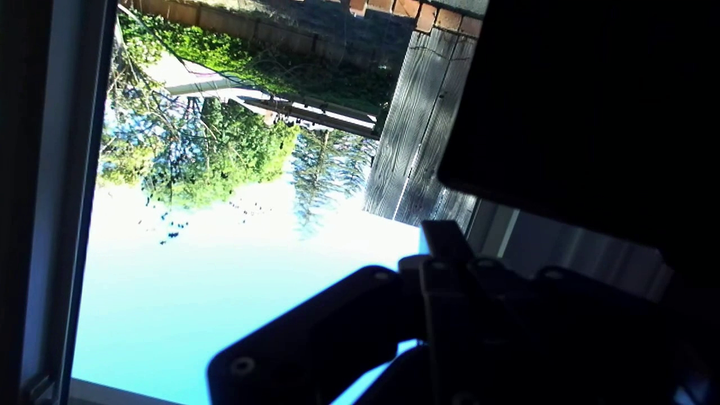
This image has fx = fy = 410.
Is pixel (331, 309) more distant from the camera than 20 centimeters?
nope
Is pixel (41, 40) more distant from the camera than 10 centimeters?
yep
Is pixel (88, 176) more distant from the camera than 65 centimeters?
nope
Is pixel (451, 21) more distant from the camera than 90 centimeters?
yep
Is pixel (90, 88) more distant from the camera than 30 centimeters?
yep
